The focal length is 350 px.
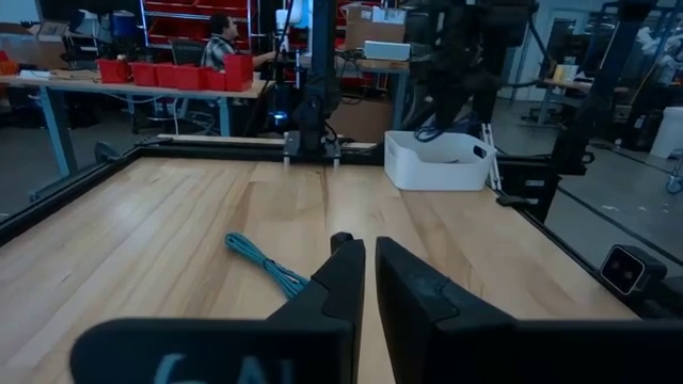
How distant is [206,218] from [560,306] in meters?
0.466

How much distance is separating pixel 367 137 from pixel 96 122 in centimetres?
323.8

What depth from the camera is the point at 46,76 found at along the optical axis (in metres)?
2.063

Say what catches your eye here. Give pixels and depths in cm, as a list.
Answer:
- person [222, 38]: 282.8 cm

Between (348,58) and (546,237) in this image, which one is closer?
(546,237)

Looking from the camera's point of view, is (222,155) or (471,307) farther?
(222,155)

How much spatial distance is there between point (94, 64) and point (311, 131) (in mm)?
2349

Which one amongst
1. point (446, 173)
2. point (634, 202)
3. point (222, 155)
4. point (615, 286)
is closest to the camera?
point (615, 286)

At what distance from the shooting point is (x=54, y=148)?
8.196 feet

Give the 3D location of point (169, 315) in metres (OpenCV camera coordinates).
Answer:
(-0.166, 0.114, 0.325)

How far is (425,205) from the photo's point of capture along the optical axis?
0.597 m

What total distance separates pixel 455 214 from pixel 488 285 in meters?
0.184

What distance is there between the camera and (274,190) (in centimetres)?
61.4

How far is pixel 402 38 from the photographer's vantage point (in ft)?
8.205

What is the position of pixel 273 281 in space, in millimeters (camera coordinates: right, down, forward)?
(-78, 95, 382)

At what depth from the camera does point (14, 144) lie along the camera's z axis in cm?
318.0

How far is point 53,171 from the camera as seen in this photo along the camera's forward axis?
265.6 cm

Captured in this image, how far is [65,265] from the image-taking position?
0.382 meters
